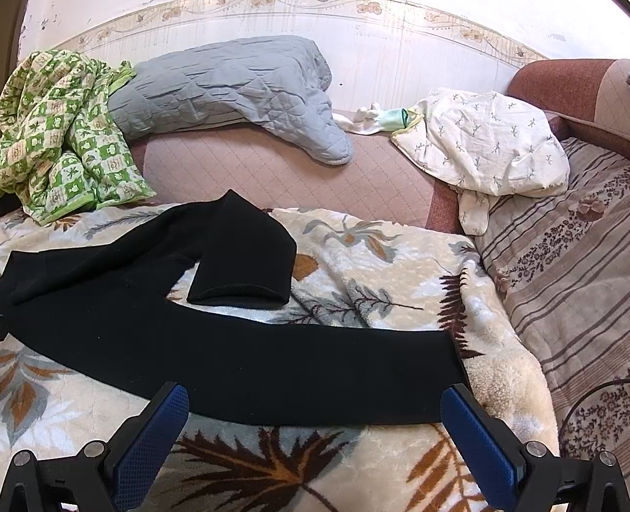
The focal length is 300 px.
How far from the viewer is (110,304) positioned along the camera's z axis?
256 mm

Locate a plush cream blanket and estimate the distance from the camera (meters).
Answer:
(257, 490), 0.145 meters

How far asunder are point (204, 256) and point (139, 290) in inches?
3.49

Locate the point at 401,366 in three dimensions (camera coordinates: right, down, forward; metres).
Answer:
(0.070, 0.087, 0.223)

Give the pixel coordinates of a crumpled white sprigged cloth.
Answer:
(483, 141)

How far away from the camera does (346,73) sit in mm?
728

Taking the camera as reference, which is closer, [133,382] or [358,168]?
[133,382]

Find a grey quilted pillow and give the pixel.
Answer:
(227, 92)

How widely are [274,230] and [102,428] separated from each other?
0.307 metres

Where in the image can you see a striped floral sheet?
[601, 264]

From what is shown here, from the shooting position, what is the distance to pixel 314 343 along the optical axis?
9.95 inches

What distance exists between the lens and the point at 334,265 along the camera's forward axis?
0.370m

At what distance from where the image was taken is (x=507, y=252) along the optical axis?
42.1cm

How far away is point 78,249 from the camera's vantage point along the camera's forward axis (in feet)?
1.050

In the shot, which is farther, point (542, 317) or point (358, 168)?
point (358, 168)

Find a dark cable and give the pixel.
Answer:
(609, 384)

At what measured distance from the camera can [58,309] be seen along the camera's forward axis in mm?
230

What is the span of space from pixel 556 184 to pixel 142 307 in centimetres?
60.6

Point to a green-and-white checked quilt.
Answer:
(55, 141)

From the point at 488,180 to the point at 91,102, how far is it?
0.865 m

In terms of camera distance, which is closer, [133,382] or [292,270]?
[133,382]

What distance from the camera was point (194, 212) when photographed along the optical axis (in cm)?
40.8

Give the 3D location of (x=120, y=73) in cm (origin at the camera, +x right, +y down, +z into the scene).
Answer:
(-51.7, -52.1, 58.5)
